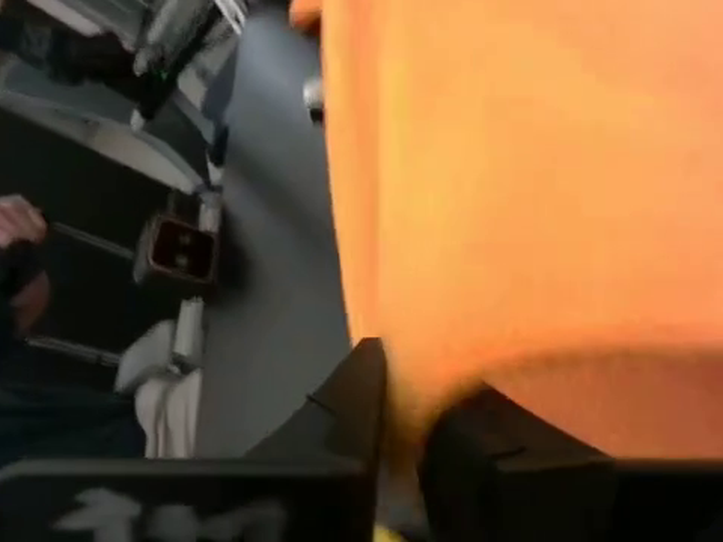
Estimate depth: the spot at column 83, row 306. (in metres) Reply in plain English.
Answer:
The distance between the lens and the spot at column 83, row 306 is 2.207 m.
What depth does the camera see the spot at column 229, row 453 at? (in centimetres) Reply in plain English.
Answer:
From where the picture was taken, the spot at column 229, row 453 is about 24.1 cm away.
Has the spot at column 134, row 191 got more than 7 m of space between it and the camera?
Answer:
no
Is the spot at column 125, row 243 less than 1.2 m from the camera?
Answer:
no
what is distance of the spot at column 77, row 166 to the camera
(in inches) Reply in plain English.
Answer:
Relative to the camera, the spot at column 77, row 166 sits at a depth of 96.6 in.
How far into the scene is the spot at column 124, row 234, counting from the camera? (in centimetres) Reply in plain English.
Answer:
The spot at column 124, row 234 is at a depth of 248.0 cm.
